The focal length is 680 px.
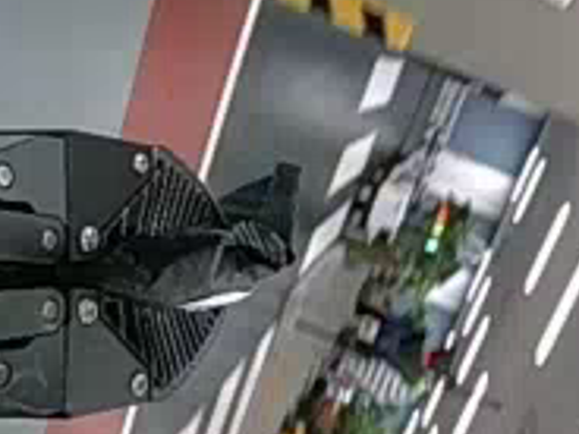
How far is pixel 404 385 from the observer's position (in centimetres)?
827.2

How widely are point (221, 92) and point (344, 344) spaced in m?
5.782

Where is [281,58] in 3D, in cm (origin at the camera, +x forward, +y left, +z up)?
(354.6, 1.7, 78.4)

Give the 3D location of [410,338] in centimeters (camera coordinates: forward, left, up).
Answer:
(822.2, -149.0, -149.4)

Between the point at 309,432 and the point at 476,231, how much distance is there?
10.855 feet

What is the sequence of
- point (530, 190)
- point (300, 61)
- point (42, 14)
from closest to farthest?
point (42, 14), point (300, 61), point (530, 190)

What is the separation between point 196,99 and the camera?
9.910 feet

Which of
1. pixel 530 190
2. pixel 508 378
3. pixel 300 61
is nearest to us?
pixel 300 61

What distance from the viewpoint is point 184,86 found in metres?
2.960

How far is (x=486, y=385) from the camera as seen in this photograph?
22.758 ft

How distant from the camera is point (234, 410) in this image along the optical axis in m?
5.780

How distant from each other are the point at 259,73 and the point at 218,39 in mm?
434

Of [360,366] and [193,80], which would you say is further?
[360,366]

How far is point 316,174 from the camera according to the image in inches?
201.09

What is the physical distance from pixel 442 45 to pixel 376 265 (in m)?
6.310

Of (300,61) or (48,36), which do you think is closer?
(48,36)

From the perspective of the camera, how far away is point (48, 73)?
6.336 ft

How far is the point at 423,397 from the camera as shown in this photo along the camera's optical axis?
824.9 cm

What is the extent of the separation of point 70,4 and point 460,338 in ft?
23.036

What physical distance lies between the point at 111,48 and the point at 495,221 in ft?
21.430

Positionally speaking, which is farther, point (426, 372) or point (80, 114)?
point (426, 372)

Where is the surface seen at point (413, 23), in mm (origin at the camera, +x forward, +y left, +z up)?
(2064, -378, 581)

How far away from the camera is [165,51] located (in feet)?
9.345
